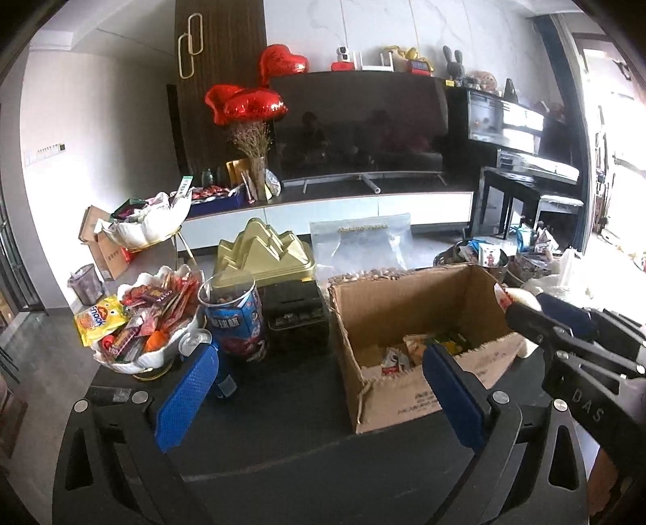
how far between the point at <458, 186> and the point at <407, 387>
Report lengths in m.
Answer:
1.61
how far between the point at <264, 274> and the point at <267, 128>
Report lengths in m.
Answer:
1.27
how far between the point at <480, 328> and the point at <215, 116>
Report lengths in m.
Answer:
1.66
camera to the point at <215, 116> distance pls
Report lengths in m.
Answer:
1.22
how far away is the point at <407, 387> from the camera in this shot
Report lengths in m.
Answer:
0.22
